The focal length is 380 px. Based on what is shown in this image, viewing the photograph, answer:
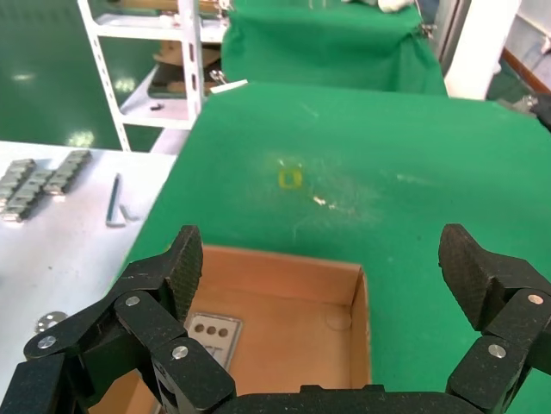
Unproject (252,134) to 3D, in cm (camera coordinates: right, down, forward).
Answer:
(-3.5, -11.3, 59.5)

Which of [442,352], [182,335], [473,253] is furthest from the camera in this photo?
[442,352]

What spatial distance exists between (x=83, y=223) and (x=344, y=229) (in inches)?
14.79

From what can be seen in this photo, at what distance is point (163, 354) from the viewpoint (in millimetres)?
87

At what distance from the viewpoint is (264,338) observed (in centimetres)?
34.8

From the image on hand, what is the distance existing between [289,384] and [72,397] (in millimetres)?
259

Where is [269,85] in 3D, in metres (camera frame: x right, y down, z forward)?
(-0.012, -0.232, 0.722)

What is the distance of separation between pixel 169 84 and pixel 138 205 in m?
1.148

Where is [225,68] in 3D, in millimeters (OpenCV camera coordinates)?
(-159, -441, 1208)

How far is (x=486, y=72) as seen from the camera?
66.38 inches

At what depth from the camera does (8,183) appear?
596mm

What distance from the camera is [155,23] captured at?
1265mm

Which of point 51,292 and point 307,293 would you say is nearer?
point 307,293

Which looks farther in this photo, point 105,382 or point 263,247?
point 263,247

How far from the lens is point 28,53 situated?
6.600 feet

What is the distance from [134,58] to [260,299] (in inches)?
102.77

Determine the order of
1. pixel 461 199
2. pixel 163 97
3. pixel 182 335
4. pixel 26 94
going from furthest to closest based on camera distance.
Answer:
pixel 26 94, pixel 163 97, pixel 461 199, pixel 182 335

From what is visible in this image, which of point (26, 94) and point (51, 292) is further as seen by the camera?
point (26, 94)

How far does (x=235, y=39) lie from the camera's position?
1167mm

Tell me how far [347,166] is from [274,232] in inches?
6.64

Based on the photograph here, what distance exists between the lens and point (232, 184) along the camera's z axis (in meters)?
0.504

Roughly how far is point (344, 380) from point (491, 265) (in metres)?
0.241

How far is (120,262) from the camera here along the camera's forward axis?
1.649ft
